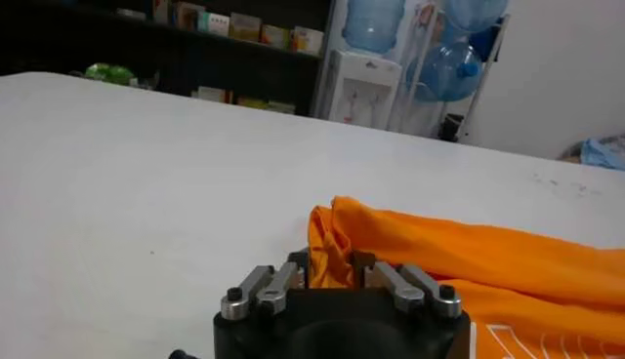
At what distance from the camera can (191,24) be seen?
159.5cm

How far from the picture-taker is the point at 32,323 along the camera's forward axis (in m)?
0.15

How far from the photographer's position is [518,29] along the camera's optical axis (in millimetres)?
1815

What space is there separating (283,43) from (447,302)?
168.5 centimetres

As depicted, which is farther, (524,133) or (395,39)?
(524,133)

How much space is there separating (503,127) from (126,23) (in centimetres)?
227.1

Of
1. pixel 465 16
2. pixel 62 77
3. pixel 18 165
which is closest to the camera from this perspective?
pixel 18 165

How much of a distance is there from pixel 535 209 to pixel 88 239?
18.50 inches

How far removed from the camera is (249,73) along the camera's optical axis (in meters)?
1.77

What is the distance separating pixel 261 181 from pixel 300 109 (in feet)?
5.24

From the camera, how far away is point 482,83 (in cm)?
153.1

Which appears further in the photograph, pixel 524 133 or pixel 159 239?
pixel 524 133

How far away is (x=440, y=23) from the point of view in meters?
1.50

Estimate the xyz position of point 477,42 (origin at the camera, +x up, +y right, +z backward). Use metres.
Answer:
(0.676, 0.791, -1.548)

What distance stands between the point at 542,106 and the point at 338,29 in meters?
1.42

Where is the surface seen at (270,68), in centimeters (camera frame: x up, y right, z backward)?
(62.1, -24.5, -176.7)

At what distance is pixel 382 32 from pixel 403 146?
1.14 metres

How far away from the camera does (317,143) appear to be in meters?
0.46

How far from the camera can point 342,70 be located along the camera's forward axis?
1440 millimetres

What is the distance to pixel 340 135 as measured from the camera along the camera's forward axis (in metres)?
0.52

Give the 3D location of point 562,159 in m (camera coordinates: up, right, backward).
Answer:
(0.149, 1.677, -2.151)

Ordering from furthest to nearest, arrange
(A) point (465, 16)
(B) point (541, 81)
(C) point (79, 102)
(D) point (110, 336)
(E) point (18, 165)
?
(B) point (541, 81), (A) point (465, 16), (C) point (79, 102), (E) point (18, 165), (D) point (110, 336)

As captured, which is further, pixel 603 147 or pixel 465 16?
pixel 603 147
